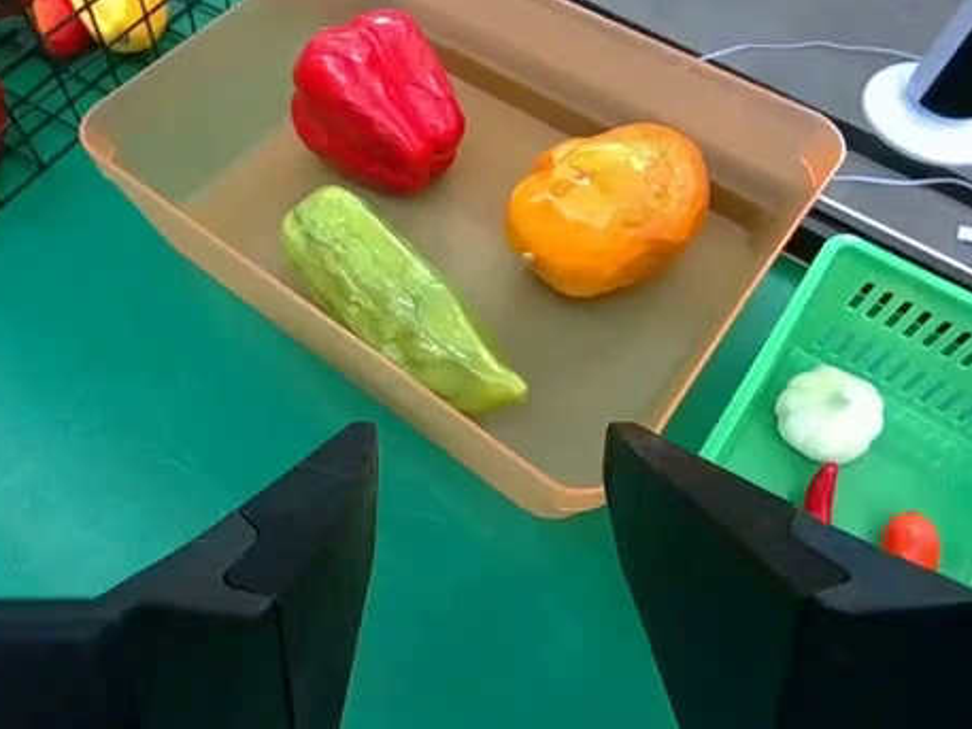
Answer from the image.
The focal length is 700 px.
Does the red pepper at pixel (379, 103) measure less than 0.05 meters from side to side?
No.

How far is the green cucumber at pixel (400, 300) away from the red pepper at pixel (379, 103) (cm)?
Approx. 9.7 centimeters.

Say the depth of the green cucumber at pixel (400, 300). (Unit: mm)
Approx. 255 millimeters.

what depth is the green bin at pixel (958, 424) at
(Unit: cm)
Approx. 26.4 centimeters.

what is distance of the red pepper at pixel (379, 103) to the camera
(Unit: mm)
Approx. 296 millimeters.

